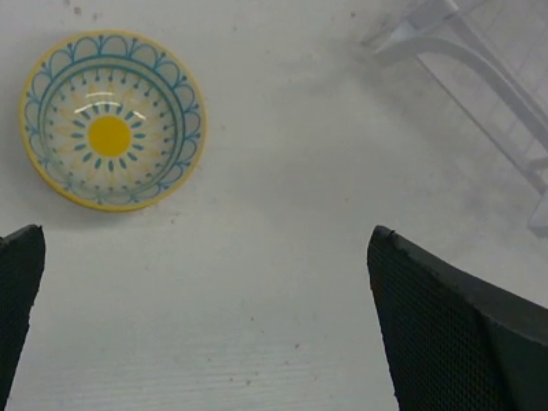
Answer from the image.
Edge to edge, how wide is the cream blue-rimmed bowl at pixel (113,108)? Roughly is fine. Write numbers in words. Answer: Twelve centimetres
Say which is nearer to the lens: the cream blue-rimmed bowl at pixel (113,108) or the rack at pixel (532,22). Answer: The cream blue-rimmed bowl
